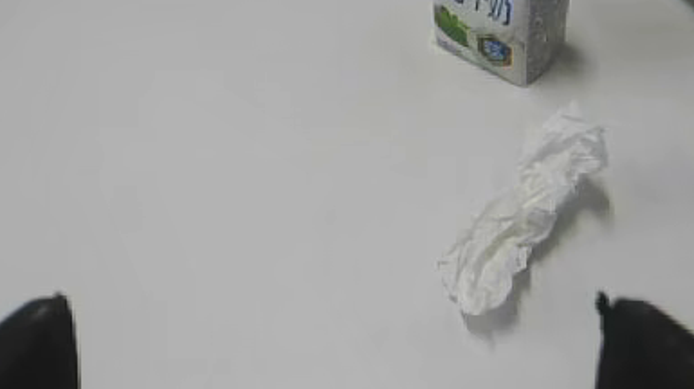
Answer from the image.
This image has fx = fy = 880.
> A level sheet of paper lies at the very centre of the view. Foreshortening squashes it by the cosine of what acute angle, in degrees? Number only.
40
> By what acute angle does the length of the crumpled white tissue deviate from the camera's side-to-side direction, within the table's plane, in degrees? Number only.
50
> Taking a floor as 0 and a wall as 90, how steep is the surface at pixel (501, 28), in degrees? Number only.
88
